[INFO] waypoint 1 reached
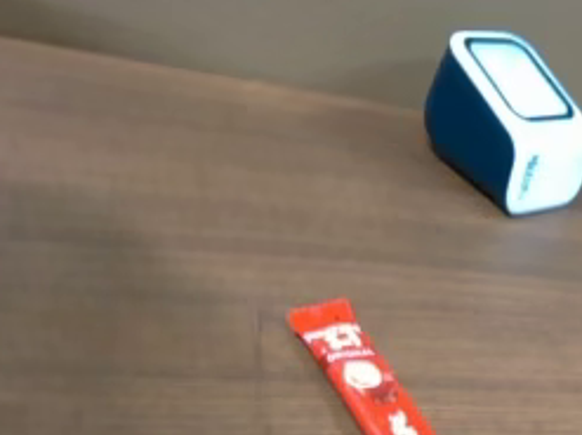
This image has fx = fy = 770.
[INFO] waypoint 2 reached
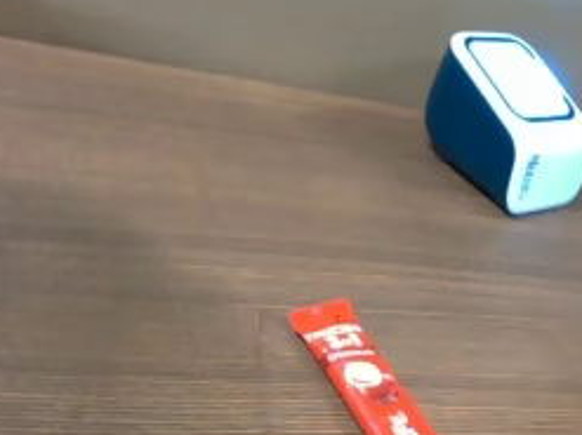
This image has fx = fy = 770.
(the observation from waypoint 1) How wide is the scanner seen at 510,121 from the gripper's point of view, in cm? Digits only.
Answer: 14.0
